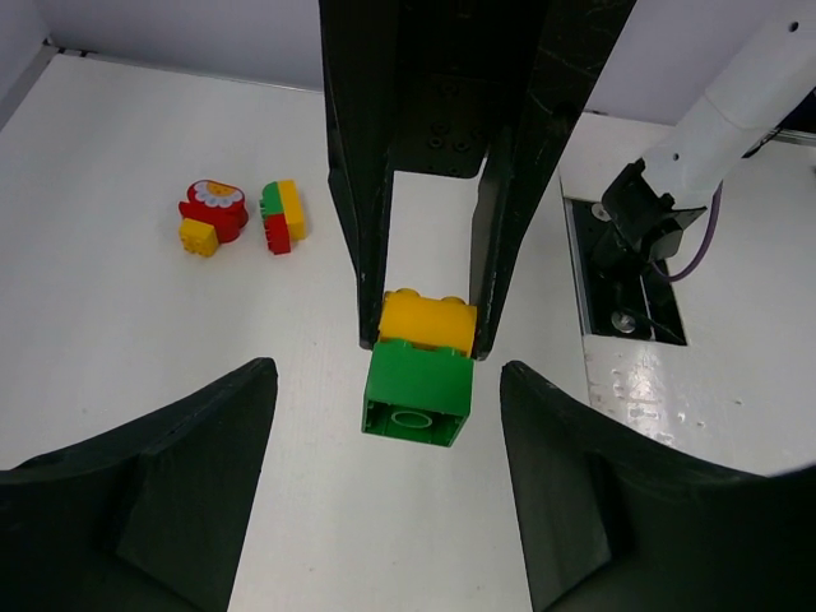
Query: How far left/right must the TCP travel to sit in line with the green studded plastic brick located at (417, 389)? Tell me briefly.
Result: Roughly 10 mm right for the green studded plastic brick located at (417, 389).
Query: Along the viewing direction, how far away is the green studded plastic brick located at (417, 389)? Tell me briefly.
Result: I'd estimate 145 mm.
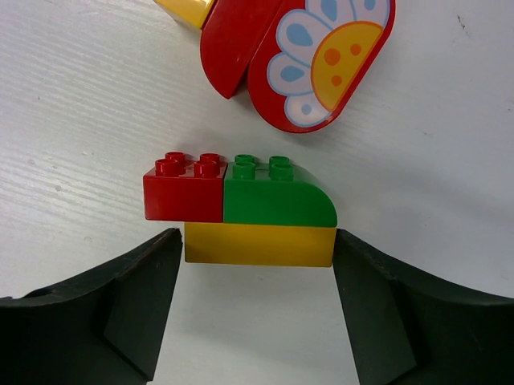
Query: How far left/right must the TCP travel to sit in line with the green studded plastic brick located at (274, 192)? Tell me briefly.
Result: Roughly 8 mm right for the green studded plastic brick located at (274, 192).
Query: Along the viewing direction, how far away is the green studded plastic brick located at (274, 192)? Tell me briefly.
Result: I'd estimate 126 mm.
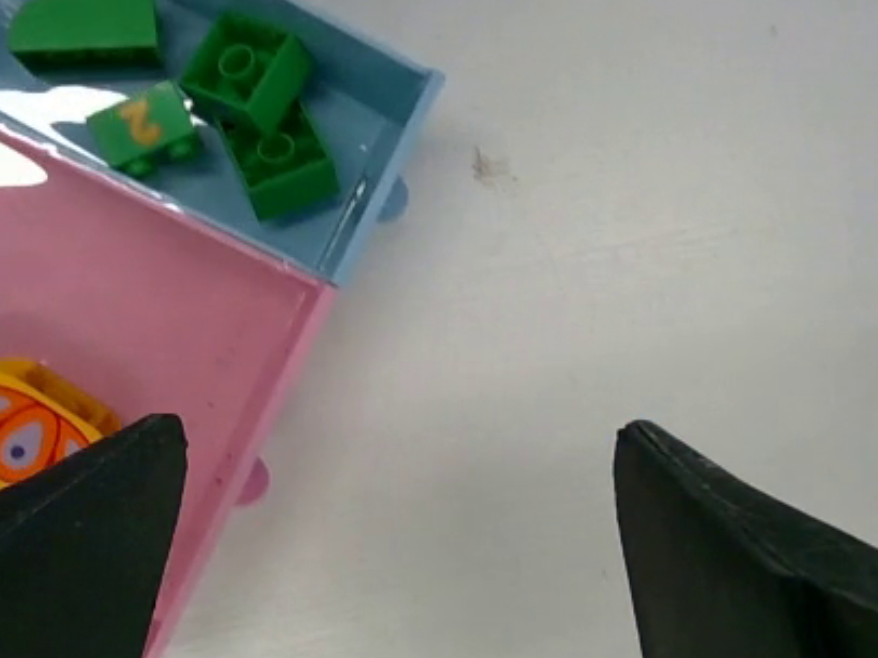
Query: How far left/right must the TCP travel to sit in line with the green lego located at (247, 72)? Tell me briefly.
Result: Roughly 54 mm left for the green lego located at (247, 72).
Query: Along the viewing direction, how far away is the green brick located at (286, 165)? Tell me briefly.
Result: I'd estimate 297 mm.
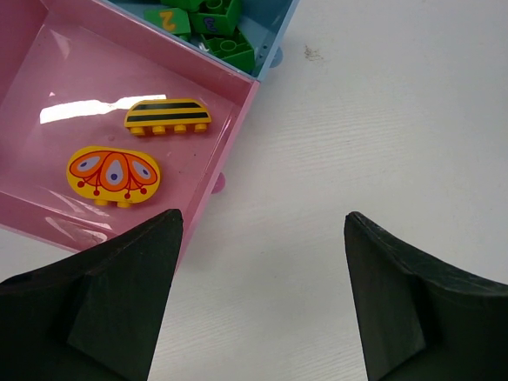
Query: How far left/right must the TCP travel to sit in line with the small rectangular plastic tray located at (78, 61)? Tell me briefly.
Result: Roughly 148 mm left for the small rectangular plastic tray located at (78, 61).
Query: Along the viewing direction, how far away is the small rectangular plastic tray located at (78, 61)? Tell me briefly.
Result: I'd estimate 264 mm.
